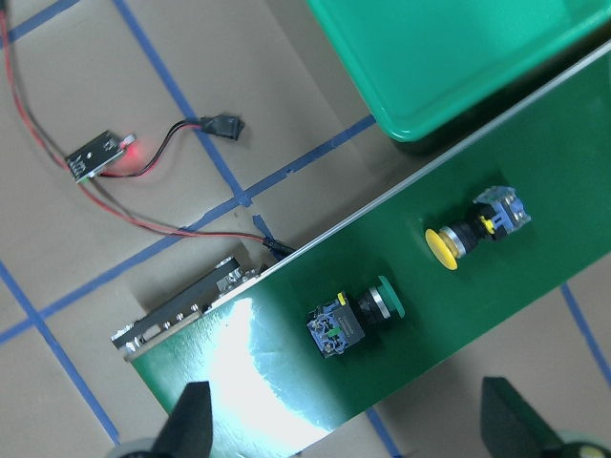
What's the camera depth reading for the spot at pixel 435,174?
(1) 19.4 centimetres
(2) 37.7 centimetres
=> 2
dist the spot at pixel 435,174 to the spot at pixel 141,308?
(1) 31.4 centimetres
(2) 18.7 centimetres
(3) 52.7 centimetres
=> 1
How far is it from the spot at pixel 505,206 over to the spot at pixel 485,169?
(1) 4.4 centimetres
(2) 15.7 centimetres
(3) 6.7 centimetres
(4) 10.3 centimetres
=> 1
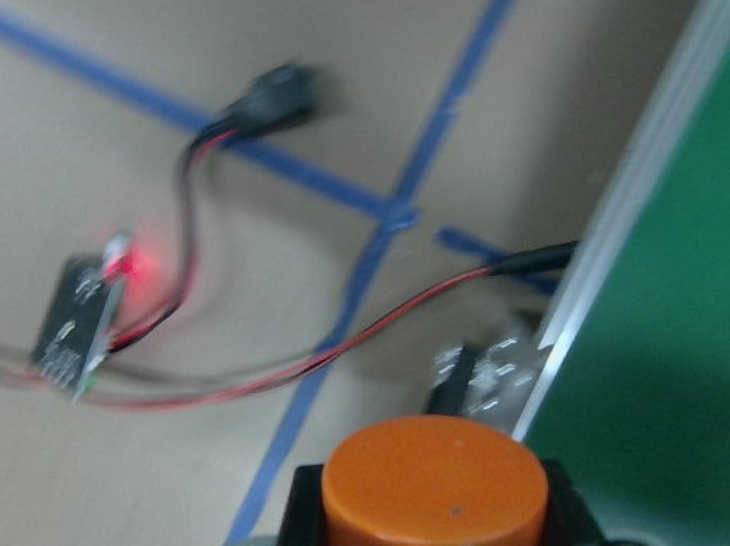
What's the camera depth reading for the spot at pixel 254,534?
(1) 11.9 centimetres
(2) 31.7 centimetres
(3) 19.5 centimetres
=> 2
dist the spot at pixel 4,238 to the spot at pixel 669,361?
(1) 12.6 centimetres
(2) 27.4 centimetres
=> 2
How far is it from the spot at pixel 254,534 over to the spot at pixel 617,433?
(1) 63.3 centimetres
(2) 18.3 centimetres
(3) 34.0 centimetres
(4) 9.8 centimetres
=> 2
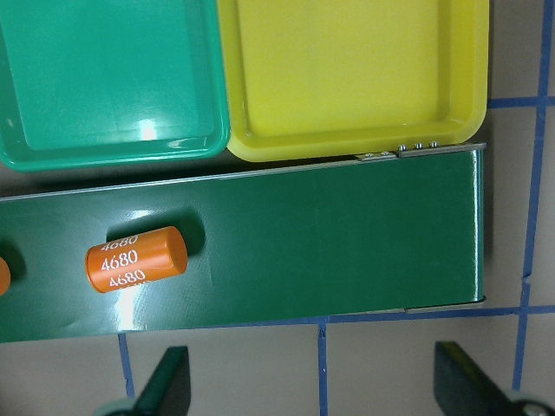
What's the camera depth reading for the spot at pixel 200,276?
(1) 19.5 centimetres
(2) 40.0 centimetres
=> 2
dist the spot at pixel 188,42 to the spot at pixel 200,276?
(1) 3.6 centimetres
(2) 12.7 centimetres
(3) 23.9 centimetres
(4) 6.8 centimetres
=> 3
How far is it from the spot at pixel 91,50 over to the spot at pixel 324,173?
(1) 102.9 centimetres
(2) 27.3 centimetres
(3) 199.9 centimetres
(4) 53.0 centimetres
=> 2
